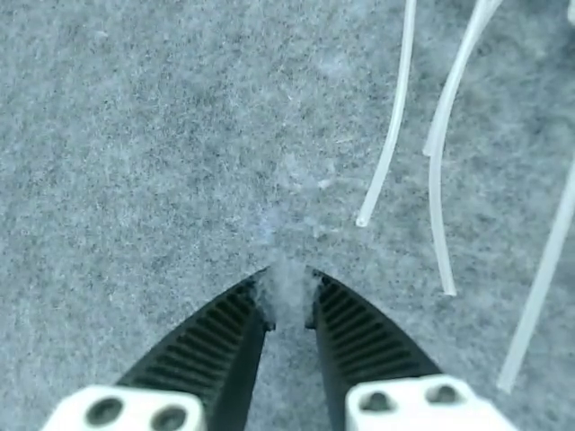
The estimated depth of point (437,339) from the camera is 11.3 cm.
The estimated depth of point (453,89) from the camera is 11.2 cm.
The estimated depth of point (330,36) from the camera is 12.6 cm.
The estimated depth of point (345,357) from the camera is 9.1 cm.
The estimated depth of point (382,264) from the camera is 11.9 cm.
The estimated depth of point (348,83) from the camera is 12.3 cm.
